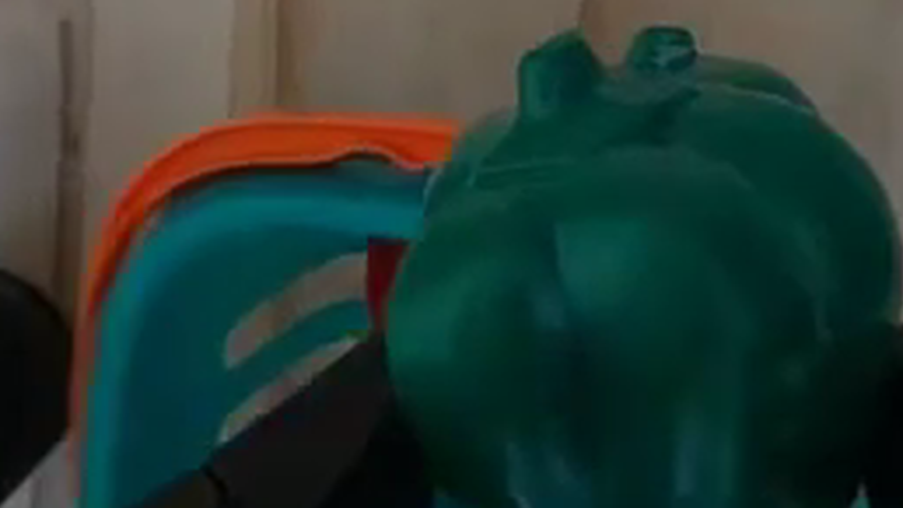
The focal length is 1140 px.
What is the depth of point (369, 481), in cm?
7.9
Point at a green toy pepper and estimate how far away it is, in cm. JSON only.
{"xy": [649, 285], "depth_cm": 8.4}
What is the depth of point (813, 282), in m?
0.09
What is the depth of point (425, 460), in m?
0.09
